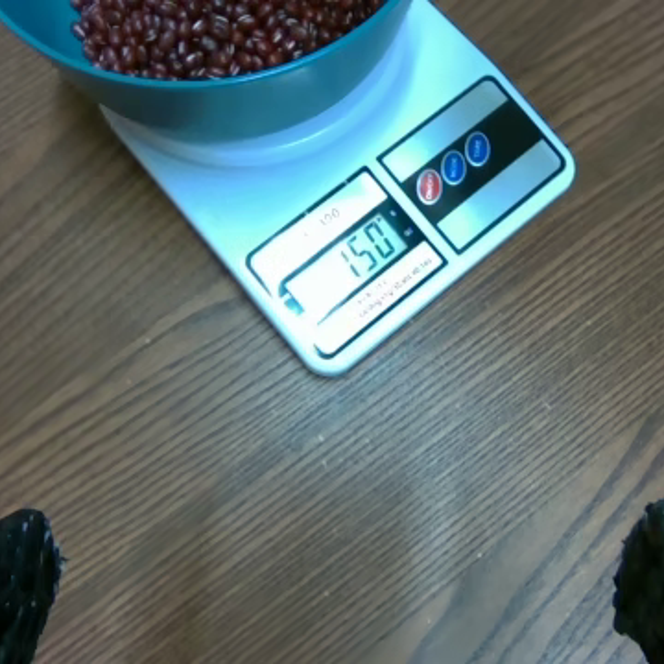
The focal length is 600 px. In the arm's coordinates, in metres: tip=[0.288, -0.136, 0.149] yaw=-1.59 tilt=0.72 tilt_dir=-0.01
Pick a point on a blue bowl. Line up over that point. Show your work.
Blue bowl: at (229, 109)
Where the gripper would land: (349, 514)
Offset right in the image ≈ -0.040 m
Offset up in the image ≈ 0.130 m
Image right, in the arm's axes = (cos(yaw), sin(yaw)) = (cos(-1.59), sin(-1.59)) = (-0.019, -1.000)
Image up, in the arm's axes = (-sin(yaw), cos(yaw)) = (1.000, -0.019)
Move = offset right × image right + offset up × image up = -0.040 × (-0.019, -1.000) + 0.130 × (1.000, -0.019) = (0.131, 0.038) m
Goal = tip + move = (0.288, -0.136) + (0.131, 0.038) = (0.419, -0.098) m
Distance to move = √(0.131² + 0.038²) = 0.136 m
Lined up to begin with (within 0.02 m)? 0.136 ≥ 0.02, so no
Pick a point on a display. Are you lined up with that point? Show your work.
Display: at (373, 246)
Where the gripper would land: (349, 514)
Offset right in the image ≈ 0.010 m
Offset up in the image ≈ 0.110 m
Image right, in the arm's axes = (cos(yaw), sin(yaw)) = (cos(-1.59), sin(-1.59)) = (-0.019, -1.000)
Image up, in the arm's axes = (-sin(yaw), cos(yaw)) = (1.000, -0.019)
Move = offset right × image right + offset up × image up = 0.010 × (-0.019, -1.000) + 0.110 × (1.000, -0.019) = (0.110, -0.012) m
Goal = tip + move = (0.288, -0.136) + (0.110, -0.012) = (0.398, -0.148) m
Distance to move = √(0.110² + (-0.012)²) = 0.111 m
Lined up (within 0.02 m)? 0.111 ≥ 0.02, so no
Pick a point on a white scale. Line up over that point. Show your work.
White scale: at (349, 209)
Where the gripper would land: (349, 514)
Offset right in the image ≈ 0.000 m
Offset up in the image ≈ 0.126 m
Image right, in the arm's axes = (cos(yaw), sin(yaw)) = (cos(-1.59), sin(-1.59)) = (-0.019, -1.000)
Image up, in the arm's axes = (-sin(yaw), cos(yaw)) = (1.000, -0.019)
Move = offset right × image right + offset up × image up = 0.000 × (-0.019, -1.000) + 0.126 × (1.000, -0.019) = (0.126, -0.002) m
Goal = tip + move = (0.288, -0.136) + (0.126, -0.002) = (0.414, -0.138) m
Distance to move = √(0.126² + (-0.002)²) = 0.126 m
Lined up to begin with (within 0.02 m)? 0.126 ≥ 0.02, so no
